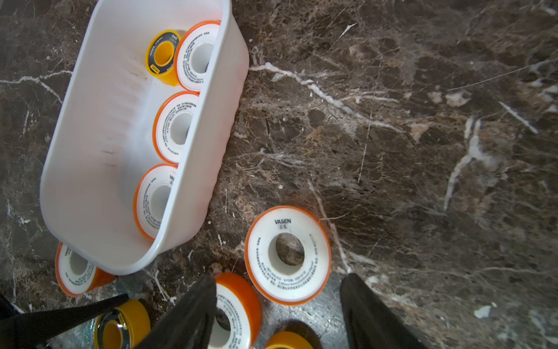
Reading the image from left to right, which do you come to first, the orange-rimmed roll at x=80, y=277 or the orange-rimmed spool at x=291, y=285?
the orange-rimmed roll
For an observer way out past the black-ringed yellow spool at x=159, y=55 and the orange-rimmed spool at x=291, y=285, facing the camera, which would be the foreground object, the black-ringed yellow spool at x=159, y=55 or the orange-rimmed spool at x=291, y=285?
the black-ringed yellow spool
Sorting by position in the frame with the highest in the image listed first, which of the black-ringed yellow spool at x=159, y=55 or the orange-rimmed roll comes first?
the black-ringed yellow spool
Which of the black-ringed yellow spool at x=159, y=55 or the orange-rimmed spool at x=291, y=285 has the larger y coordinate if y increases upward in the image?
the black-ringed yellow spool
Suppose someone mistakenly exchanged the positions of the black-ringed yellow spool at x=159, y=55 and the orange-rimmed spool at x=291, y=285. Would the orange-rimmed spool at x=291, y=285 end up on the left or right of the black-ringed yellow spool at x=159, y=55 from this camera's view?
left
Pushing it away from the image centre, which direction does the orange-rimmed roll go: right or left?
left
